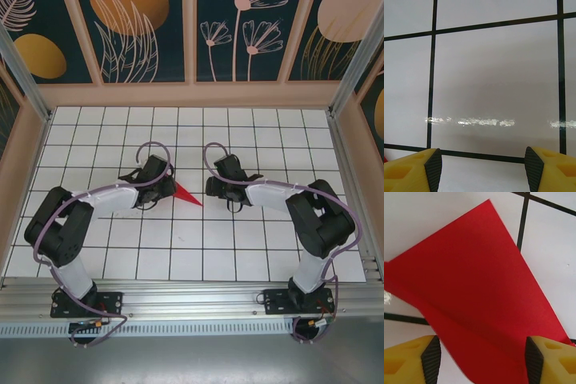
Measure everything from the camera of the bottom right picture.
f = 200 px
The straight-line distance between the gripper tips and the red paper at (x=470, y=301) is 40 mm.
